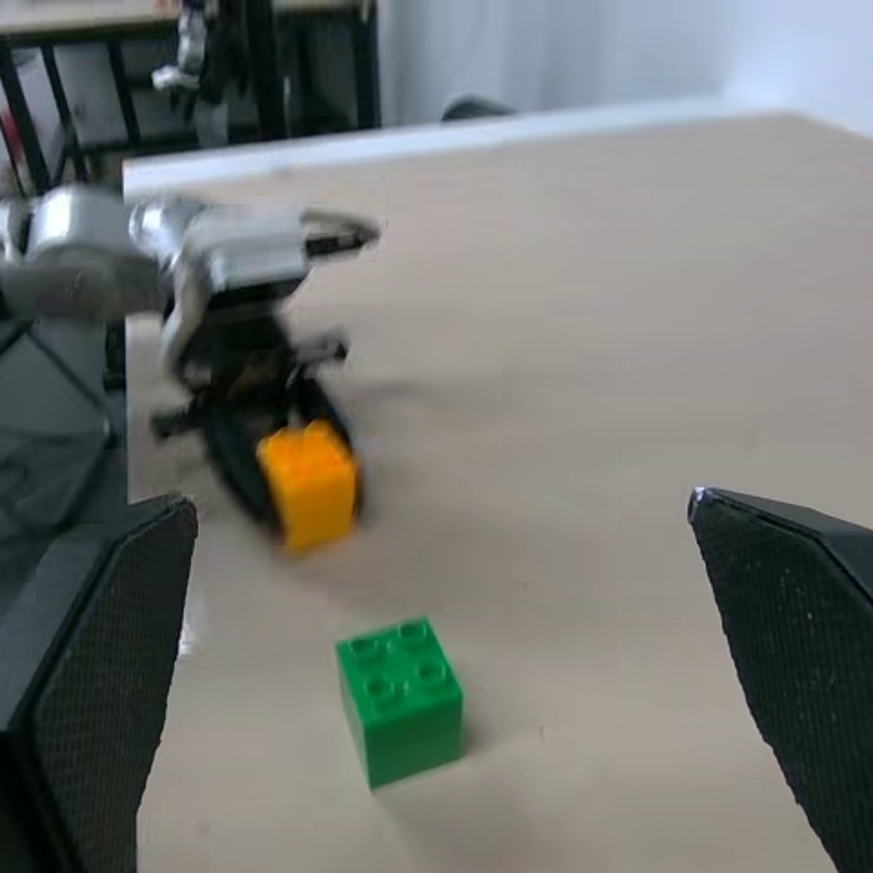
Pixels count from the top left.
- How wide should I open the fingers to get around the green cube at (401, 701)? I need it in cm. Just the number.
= 3.5
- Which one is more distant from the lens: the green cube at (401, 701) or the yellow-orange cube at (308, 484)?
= yellow-orange cube
